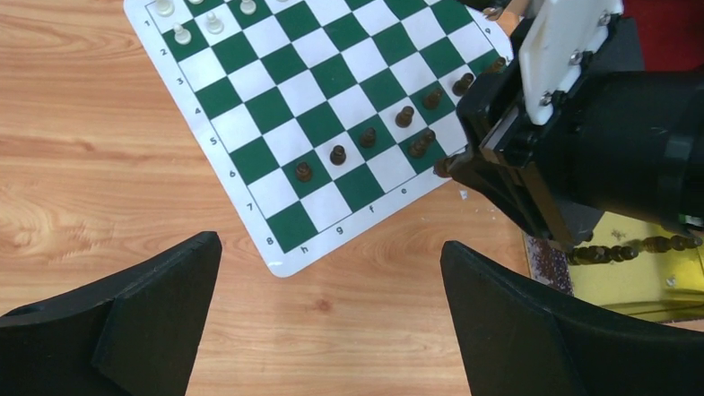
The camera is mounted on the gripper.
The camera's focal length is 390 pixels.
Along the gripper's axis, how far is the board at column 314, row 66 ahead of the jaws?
About 27.3 cm.
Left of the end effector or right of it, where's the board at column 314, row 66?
Left.
